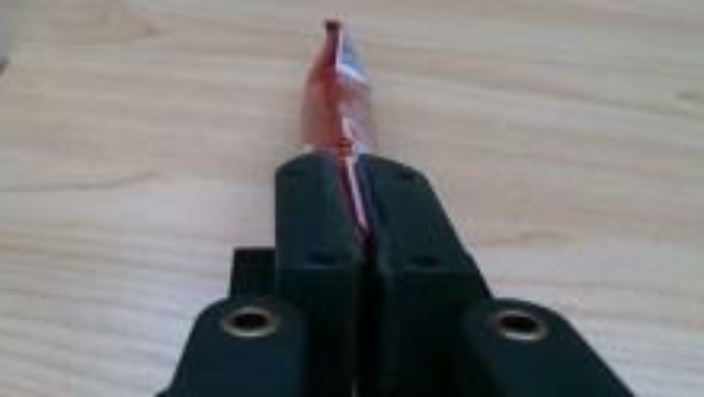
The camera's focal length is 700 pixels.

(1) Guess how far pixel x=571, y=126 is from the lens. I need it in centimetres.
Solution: ~21.8 cm
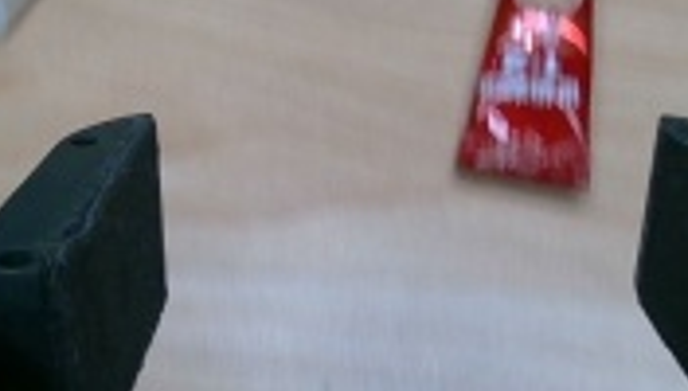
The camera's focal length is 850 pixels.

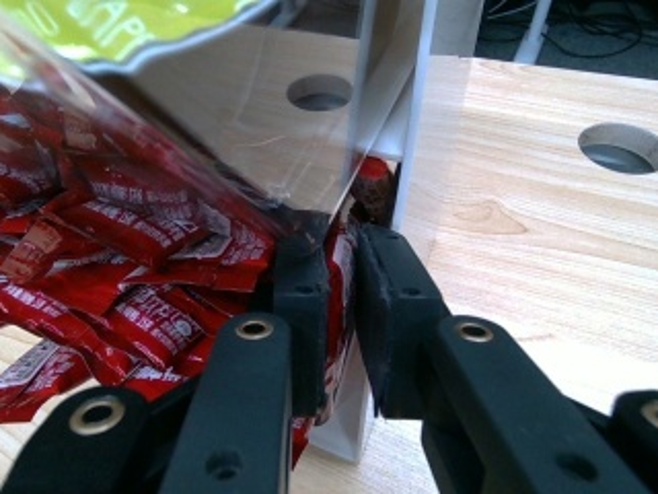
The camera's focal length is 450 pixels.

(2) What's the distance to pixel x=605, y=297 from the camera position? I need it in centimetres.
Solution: ~21.9 cm
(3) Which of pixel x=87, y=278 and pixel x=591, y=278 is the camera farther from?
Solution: Pixel x=591, y=278
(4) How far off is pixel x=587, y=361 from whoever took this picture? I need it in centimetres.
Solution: ~20.0 cm
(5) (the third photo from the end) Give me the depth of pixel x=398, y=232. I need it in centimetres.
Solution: ~8.8 cm
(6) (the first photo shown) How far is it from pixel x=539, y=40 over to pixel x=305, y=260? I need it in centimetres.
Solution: ~18.6 cm
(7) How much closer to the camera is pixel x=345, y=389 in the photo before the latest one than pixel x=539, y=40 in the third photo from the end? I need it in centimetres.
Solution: 8.9 cm
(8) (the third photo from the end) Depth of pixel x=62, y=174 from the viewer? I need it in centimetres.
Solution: ~19.5 cm
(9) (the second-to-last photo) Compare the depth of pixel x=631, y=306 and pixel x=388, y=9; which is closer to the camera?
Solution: Pixel x=631, y=306
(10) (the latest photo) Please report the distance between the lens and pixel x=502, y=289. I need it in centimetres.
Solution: ~22.5 cm
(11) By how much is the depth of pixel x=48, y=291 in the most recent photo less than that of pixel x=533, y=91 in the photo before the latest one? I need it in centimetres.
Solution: 8.4 cm
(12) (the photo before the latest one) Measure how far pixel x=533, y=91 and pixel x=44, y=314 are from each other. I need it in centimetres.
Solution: ~13.7 cm
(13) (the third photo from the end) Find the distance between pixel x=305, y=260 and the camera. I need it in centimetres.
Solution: ~8.0 cm
